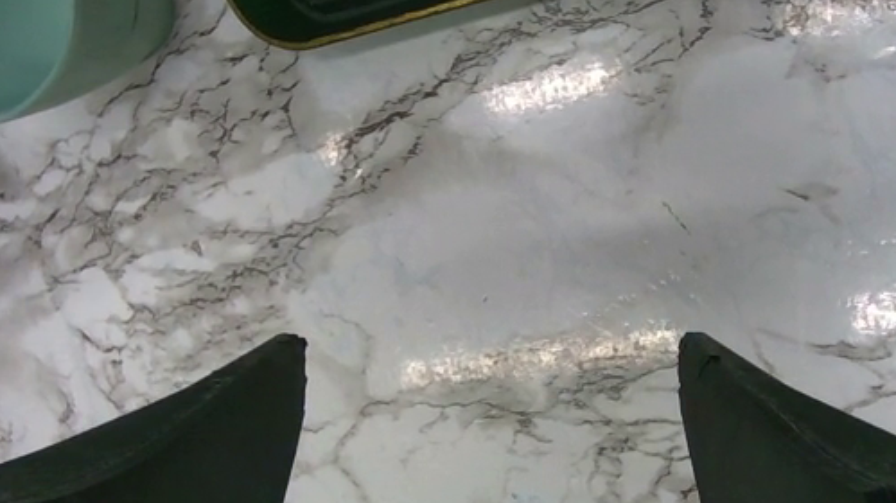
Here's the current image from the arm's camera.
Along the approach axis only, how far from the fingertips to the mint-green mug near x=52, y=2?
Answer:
17.9 cm.
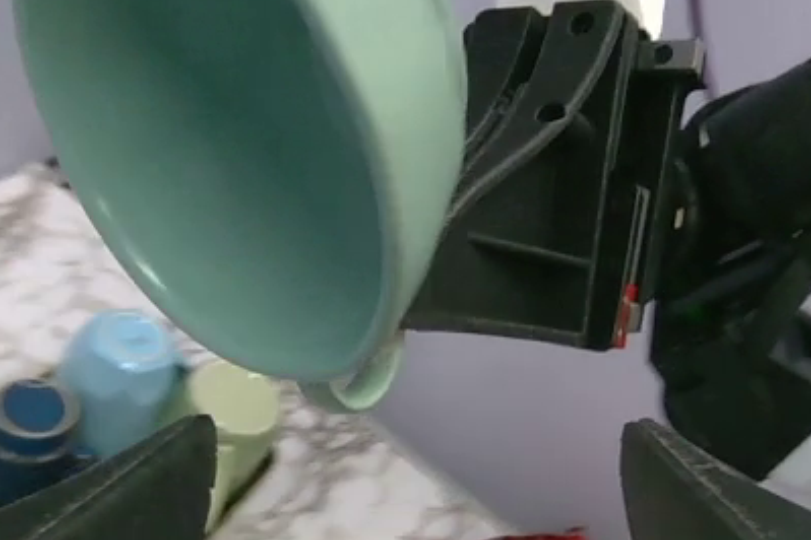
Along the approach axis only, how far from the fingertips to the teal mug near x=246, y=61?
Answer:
7.0 cm.
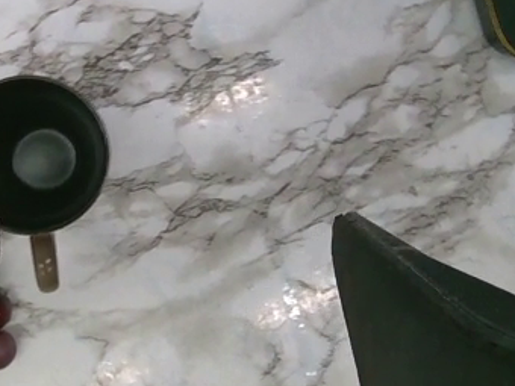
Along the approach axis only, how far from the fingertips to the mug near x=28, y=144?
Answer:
13.1 cm.
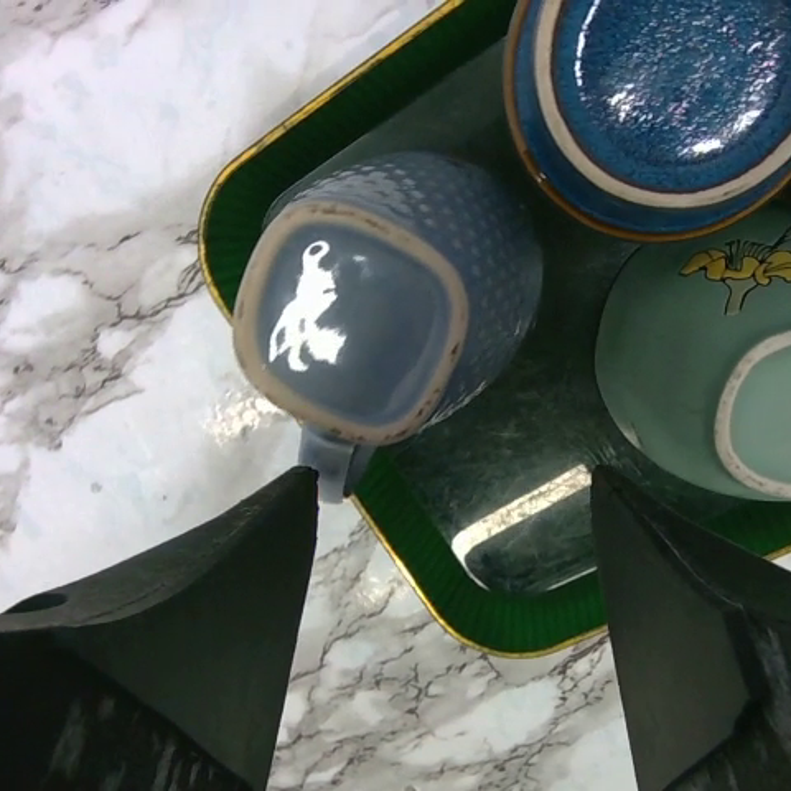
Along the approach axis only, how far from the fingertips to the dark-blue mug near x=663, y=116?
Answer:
2.6 cm.
